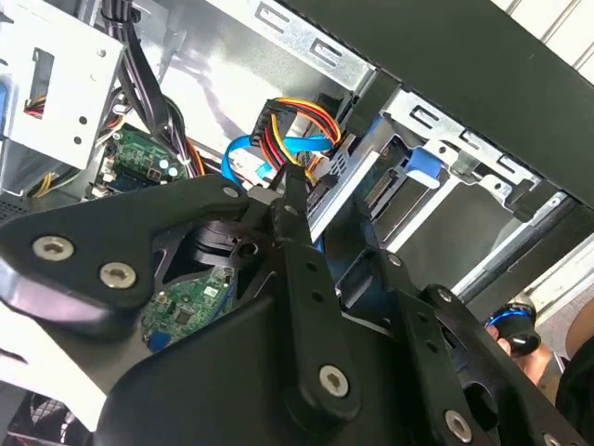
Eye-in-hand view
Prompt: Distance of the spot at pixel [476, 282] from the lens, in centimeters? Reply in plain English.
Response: Seen from the camera, the spot at pixel [476, 282] lies at a depth of 19.4 cm.

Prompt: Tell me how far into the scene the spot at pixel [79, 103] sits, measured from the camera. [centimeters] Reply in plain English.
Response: From the lens, the spot at pixel [79, 103] is about 14.9 cm away.

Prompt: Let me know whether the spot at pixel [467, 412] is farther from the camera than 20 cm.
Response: No

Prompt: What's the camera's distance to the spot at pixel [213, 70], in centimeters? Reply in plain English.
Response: The distance between the lens and the spot at pixel [213, 70] is 29.6 cm.

